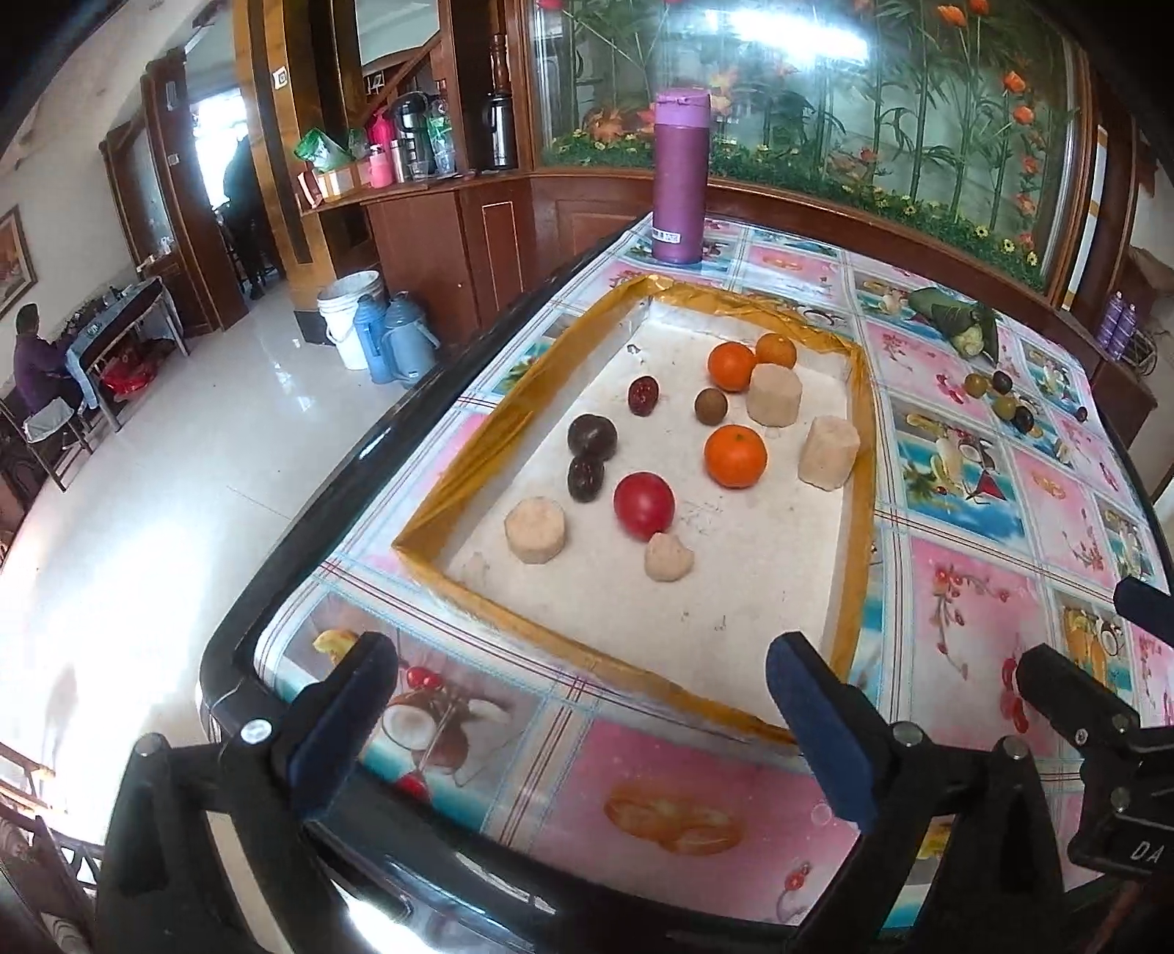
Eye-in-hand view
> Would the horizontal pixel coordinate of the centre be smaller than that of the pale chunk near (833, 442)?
yes
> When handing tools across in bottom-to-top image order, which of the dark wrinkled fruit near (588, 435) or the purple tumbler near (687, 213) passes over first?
the dark wrinkled fruit
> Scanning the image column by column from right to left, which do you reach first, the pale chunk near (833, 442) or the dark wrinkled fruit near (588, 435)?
the pale chunk
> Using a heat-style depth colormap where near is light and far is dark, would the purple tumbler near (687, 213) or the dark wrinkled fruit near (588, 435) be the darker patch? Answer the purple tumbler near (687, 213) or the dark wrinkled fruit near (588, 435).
the purple tumbler
